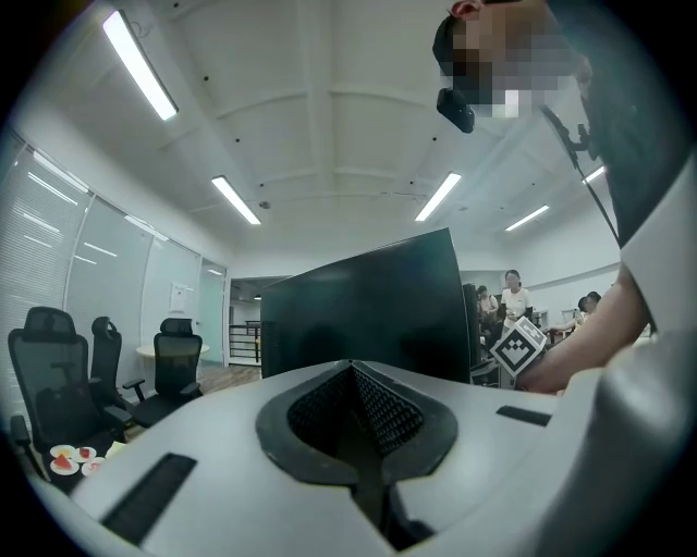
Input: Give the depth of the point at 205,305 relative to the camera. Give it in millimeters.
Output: 2842 mm
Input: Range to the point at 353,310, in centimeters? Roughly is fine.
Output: 18 cm
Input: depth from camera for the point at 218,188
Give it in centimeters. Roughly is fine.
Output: 172 cm
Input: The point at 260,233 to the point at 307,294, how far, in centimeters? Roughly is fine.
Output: 427 cm
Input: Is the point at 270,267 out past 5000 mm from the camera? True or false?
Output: false
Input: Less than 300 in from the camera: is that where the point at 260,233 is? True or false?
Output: true
